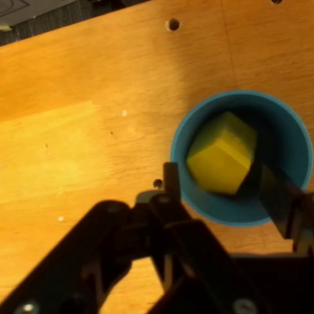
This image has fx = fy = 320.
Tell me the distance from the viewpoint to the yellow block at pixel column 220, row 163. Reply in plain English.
Roughly 20.5 centimeters from the viewpoint.
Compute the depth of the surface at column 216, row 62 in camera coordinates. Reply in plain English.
27.2 centimeters, roughly.
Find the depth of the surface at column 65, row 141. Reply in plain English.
31.7 centimeters, roughly.
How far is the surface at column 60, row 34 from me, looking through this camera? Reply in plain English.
Depth: 30.3 centimeters.
